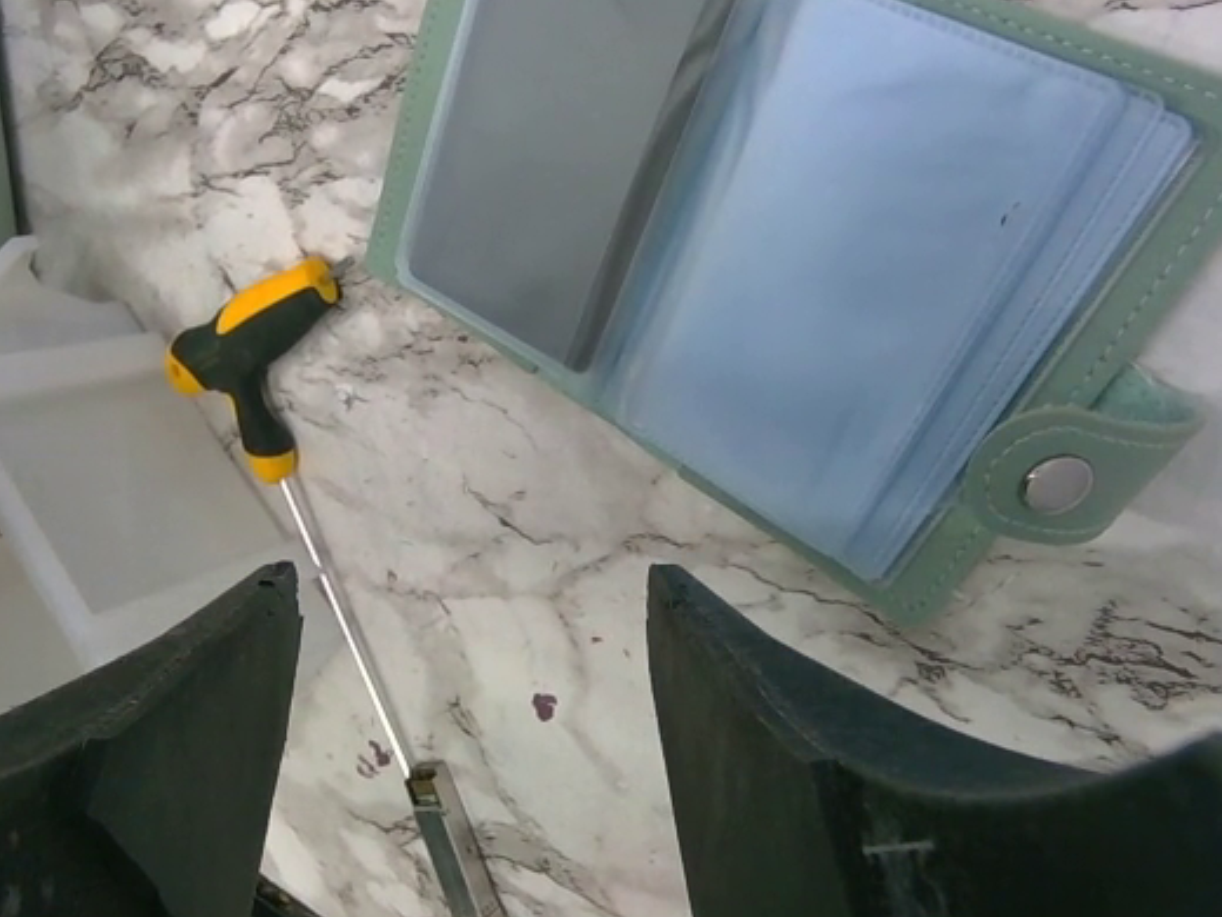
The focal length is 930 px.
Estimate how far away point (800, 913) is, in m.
0.070
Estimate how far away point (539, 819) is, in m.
0.268
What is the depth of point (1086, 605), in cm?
16.6
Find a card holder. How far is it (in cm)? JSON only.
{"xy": [814, 210], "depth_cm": 16.7}
